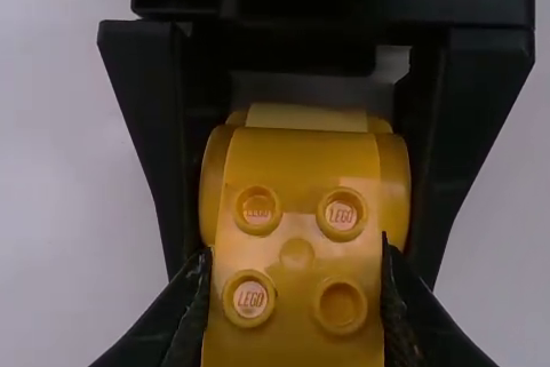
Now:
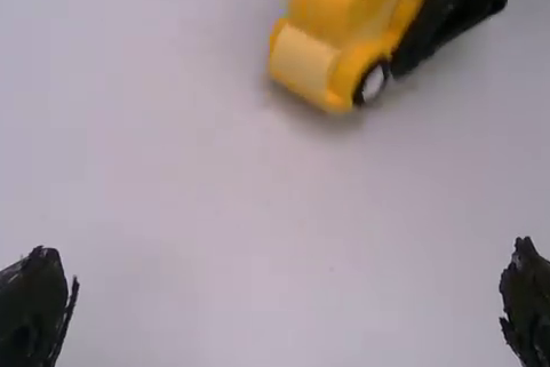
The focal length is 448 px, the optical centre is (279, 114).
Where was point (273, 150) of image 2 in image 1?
[77, 321]
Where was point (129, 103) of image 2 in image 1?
out of view
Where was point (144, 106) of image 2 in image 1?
out of view
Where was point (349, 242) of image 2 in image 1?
out of view
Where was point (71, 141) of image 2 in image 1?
out of view
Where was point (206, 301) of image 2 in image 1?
out of view
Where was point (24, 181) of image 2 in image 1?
out of view
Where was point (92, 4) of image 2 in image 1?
out of view
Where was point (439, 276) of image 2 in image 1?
out of view
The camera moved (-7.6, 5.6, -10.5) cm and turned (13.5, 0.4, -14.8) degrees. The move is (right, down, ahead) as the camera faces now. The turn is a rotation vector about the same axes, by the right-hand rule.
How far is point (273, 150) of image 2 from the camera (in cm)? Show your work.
In image 1: (77, 321)
Lens distortion: small
Corrected for the turn = (77, 321) rotated by (-13.5, -0.4, 14.8) degrees = (-23, 395)
Shift in x = -23 - 273 = -296 px
Pixels from centre = -23 - 279 = -302 px
Depth = (focal length * move right - pixels from centre * move ahead) / shift = (448 * (-7.6) - (-302) * (-10.5)) / (-296) = (-3404.8 - 3171) / (-296) = -6575.8 / (-296) = 22.2 cm
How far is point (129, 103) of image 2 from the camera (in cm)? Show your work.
In image 1: out of view, so can't triangulate
Depth ≈ 23.2 cm
